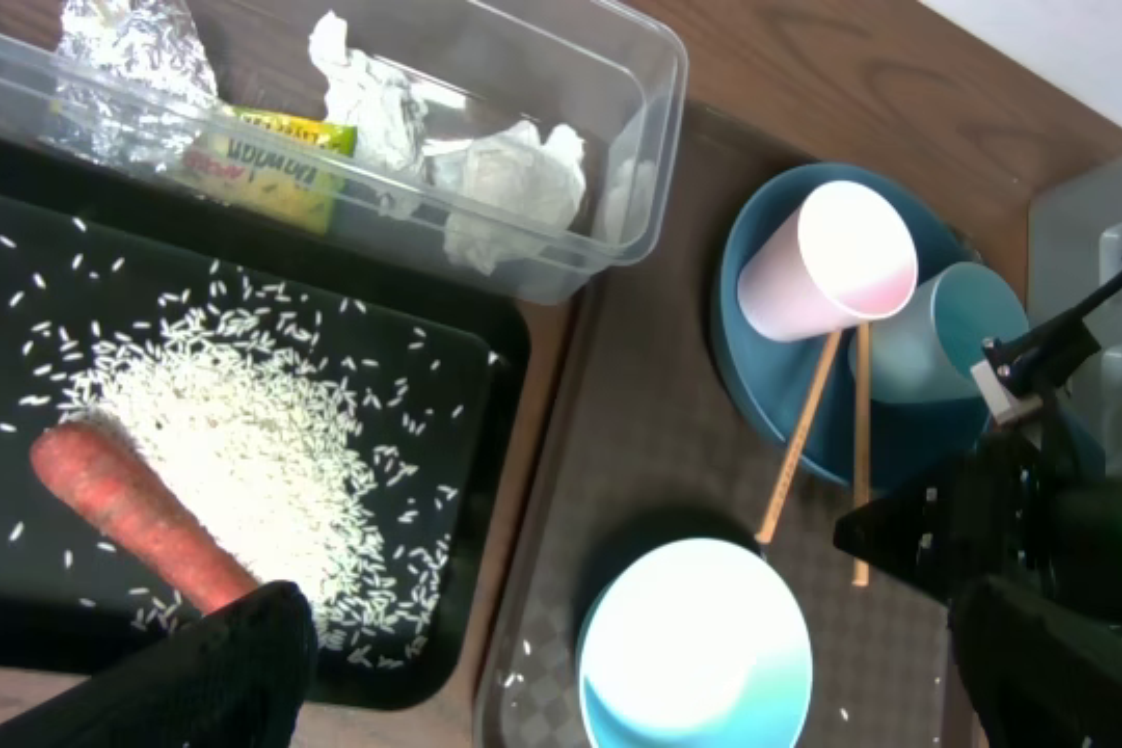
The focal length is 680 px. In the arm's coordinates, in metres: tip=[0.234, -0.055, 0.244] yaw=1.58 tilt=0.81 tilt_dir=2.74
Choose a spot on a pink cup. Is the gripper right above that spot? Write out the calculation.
Pink cup: at (827, 277)
Going straight down, the gripper lands at: (417, 572)
Error right in the picture ~ 0.185 m
Error up in the picture ~ 0.151 m
Picture right, in the arm's axes = (cos(yaw), sin(yaw)) = (cos(1.58), sin(1.58)) = (-0.009, 1.000)
Picture up, in the arm's axes = (-sin(yaw), cos(yaw)) = (-1.000, -0.009)
Move = error right * picture right + error up * picture up = 0.185 * (-0.009, 1.000) + 0.151 * (-1.000, -0.009) = (-0.153, 0.184) m
New position = tip + move = (0.234, -0.055) + (-0.153, 0.184) = (0.081, 0.129) m
Distance to move = sqrt((-0.153)**2 + 0.184**2) = 0.239 m
Lined up (within 0.02 m)? 0.239 >= 0.02, so no
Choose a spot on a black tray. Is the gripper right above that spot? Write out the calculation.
Black tray: at (25, 188)
Going straight down, the gripper lands at: (417, 572)
Error right in the picture ~ -0.181 m
Error up in the picture ~ 0.161 m
Picture right, in the arm's axes = (cos(yaw), sin(yaw)) = (cos(1.58), sin(1.58)) = (-0.009, 1.000)
Picture up, in the arm's axes = (-sin(yaw), cos(yaw)) = (-1.000, -0.009)
Move = error right * picture right + error up * picture up = -0.181 * (-0.009, 1.000) + 0.161 * (-1.000, -0.009) = (-0.159, -0.182) m
New position = tip + move = (0.234, -0.055) + (-0.159, -0.182) = (0.075, -0.237) m
Distance to move = sqrt((-0.159)**2 + (-0.182)**2) = 0.242 m
Lined up (within 0.02 m)? 0.242 >= 0.02, so no
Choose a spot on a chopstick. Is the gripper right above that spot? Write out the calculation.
Chopstick: at (815, 395)
Going straight down, the gripper lands at: (417, 572)
Error right in the picture ~ 0.208 m
Error up in the picture ~ 0.099 m
Picture right, in the arm's axes = (cos(yaw), sin(yaw)) = (cos(1.58), sin(1.58)) = (-0.009, 1.000)
Picture up, in the arm's axes = (-sin(yaw), cos(yaw)) = (-1.000, -0.009)
Move = error right * picture right + error up * picture up = 0.208 * (-0.009, 1.000) + 0.099 * (-1.000, -0.009) = (-0.101, 0.207) m
New position = tip + move = (0.234, -0.055) + (-0.101, 0.207) = (0.133, 0.152) m
Distance to move = sqrt((-0.101)**2 + 0.207**2) = 0.230 m
Lined up (within 0.02 m)? 0.230 >= 0.02, so no
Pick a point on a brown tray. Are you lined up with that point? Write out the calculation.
Brown tray: at (657, 466)
Going straight down, the gripper lands at: (417, 572)
Error right in the picture ~ 0.125 m
Error up in the picture ~ 0.058 m
Picture right, in the arm's axes = (cos(yaw), sin(yaw)) = (cos(1.58), sin(1.58)) = (-0.009, 1.000)
Picture up, in the arm's axes = (-sin(yaw), cos(yaw)) = (-1.000, -0.009)
Move = error right * picture right + error up * picture up = 0.125 * (-0.009, 1.000) + 0.058 * (-1.000, -0.009) = (-0.059, 0.124) m
New position = tip + move = (0.234, -0.055) + (-0.059, 0.124) = (0.175, 0.069) m
Distance to move = sqrt((-0.059)**2 + 0.124**2) = 0.137 m
Lined up (within 0.02 m)? 0.137 >= 0.02, so no
